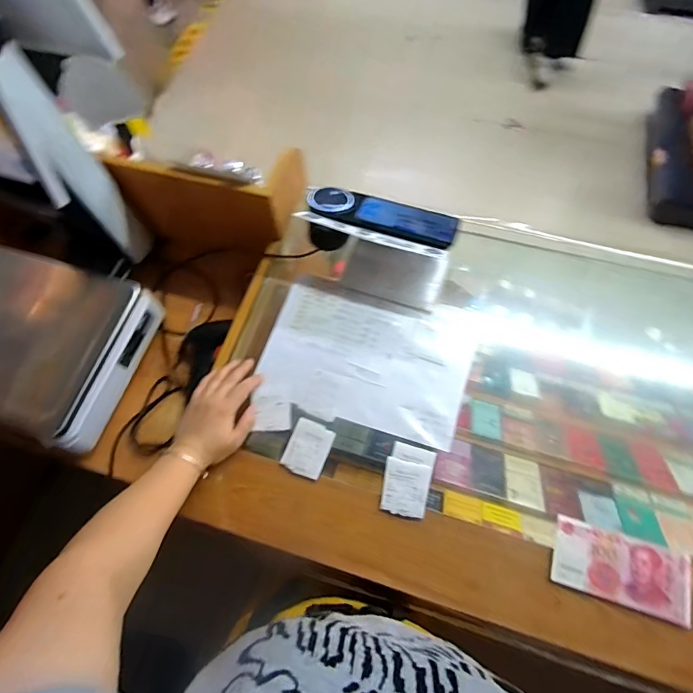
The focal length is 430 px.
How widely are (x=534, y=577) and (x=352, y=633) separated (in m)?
0.314

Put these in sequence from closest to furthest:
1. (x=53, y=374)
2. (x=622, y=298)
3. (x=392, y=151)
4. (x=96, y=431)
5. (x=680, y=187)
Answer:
(x=96, y=431) → (x=622, y=298) → (x=53, y=374) → (x=680, y=187) → (x=392, y=151)

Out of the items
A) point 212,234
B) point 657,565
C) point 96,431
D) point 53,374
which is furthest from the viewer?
point 53,374

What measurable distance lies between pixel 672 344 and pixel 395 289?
769 mm

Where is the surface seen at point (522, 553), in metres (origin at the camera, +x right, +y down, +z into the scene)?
(0.224, 0.263, 0.542)

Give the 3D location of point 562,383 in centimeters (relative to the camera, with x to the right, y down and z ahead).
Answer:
(43.0, 7.3, 84.8)

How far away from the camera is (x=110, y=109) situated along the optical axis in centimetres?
60.8

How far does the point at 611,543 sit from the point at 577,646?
126mm

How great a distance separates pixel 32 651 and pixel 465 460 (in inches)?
22.77

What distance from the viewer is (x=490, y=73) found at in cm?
230.1

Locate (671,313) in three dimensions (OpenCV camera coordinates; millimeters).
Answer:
(764, -77, 1002)

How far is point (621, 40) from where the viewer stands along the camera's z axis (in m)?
2.062

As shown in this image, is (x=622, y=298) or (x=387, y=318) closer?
(x=387, y=318)

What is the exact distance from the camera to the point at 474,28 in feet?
7.596

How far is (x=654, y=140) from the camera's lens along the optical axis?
6.631 feet

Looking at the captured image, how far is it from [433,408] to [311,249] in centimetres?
33.6

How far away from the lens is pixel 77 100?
1.902 feet

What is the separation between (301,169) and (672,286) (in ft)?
2.921

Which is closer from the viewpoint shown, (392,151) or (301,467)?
(301,467)

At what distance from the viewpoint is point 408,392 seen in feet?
2.007

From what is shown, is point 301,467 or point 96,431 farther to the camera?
point 96,431

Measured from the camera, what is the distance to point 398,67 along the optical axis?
247.0cm

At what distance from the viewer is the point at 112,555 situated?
0.356 meters
